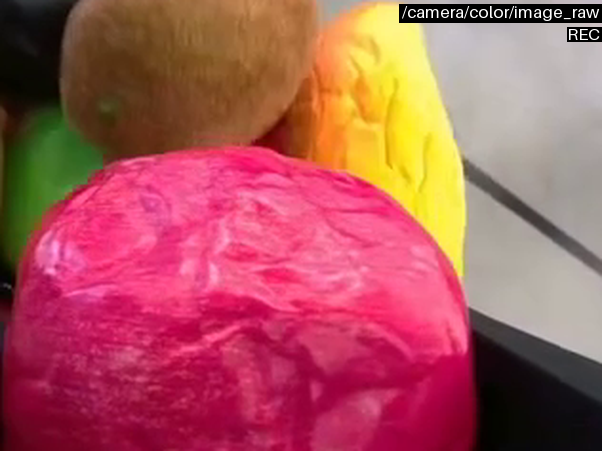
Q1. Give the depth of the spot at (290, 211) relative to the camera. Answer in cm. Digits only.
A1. 8.8

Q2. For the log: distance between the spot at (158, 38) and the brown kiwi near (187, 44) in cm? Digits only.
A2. 0.6

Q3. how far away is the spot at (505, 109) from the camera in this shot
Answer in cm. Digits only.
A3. 244.2

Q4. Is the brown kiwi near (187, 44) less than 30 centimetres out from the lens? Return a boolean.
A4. true

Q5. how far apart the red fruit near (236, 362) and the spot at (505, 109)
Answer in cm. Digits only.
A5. 252.0

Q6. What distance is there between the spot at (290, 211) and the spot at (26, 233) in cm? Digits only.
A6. 11.2

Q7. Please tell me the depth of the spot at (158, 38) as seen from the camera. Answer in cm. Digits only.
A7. 13.4

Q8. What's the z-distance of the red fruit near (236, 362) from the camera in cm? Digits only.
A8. 7.5

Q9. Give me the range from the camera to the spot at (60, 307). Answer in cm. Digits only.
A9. 7.6

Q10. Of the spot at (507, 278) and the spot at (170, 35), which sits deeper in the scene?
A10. spot at (507, 278)

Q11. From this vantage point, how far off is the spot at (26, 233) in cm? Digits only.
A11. 16.9

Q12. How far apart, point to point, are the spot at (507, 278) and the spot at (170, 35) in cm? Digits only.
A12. 213.6

